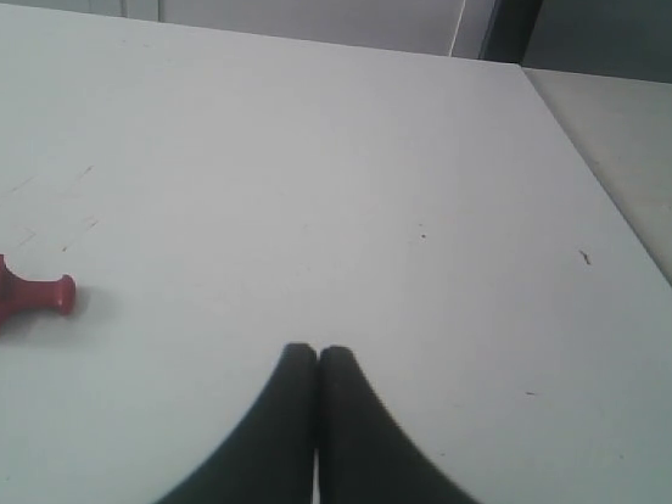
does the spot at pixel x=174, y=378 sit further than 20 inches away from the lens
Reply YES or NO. NO.
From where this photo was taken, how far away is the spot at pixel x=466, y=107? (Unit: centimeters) 56.7 centimeters.
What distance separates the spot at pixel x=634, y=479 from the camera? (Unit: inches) 11.1 inches.
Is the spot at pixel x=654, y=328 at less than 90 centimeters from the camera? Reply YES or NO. YES.
